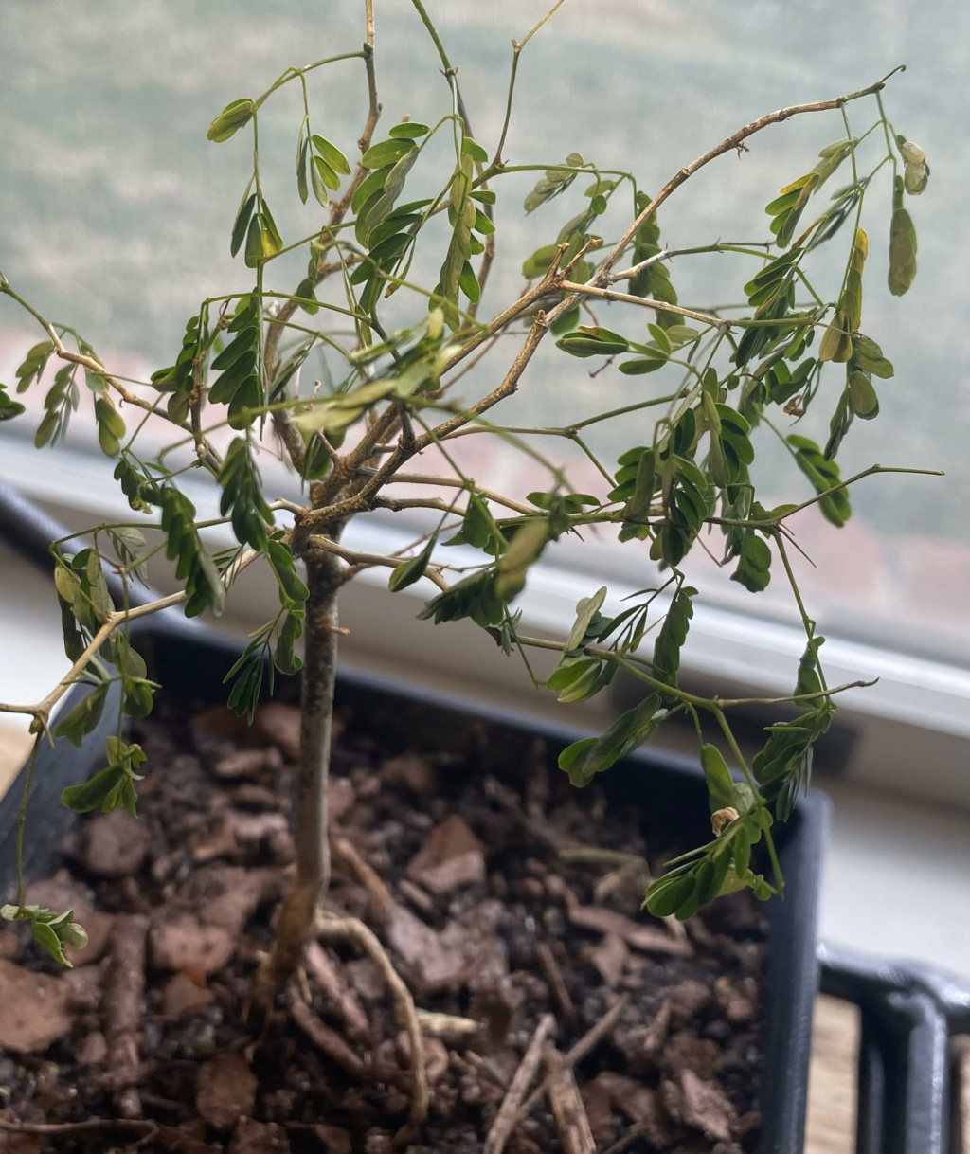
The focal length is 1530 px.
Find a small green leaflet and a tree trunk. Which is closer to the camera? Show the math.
Small green leaflet: at (611, 742), depth ≈ 28.0 cm
Tree trunk: at (308, 784), depth ≈ 35.2 cm
Compare the depths: 28.0 < 35.2
Closer to the camera: small green leaflet
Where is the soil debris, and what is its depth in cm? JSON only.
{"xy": [225, 1090], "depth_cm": 35.6}
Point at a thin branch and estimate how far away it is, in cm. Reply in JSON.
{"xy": [701, 162], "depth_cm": 29.1}
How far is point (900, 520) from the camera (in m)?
0.484
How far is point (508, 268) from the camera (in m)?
0.454
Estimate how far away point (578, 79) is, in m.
0.428
